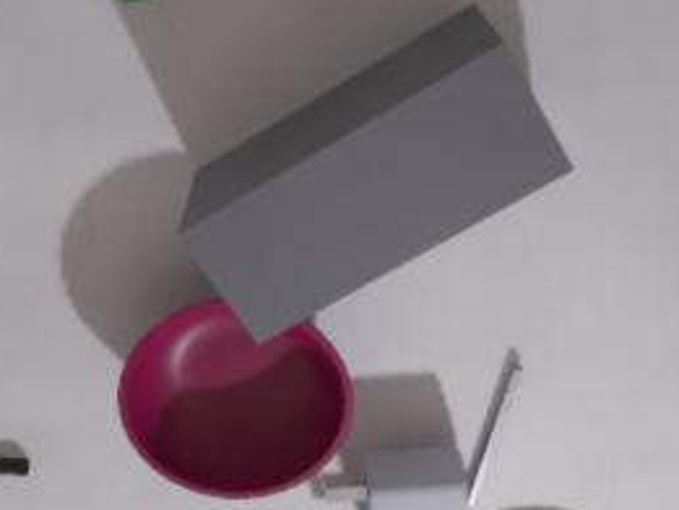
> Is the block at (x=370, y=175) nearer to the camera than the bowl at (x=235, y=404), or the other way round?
The block.
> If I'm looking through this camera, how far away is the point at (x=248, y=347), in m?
Roughly 0.35 m.
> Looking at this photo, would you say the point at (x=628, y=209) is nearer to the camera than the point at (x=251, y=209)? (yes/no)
No.
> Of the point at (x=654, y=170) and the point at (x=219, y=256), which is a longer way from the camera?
The point at (x=654, y=170).
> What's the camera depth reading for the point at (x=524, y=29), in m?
Roughly 0.31 m.
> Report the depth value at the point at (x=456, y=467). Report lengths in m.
Roughly 0.36 m.
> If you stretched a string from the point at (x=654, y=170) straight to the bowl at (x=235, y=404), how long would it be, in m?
Roughly 0.17 m.
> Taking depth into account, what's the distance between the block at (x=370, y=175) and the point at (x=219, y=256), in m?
Roughly 0.05 m.
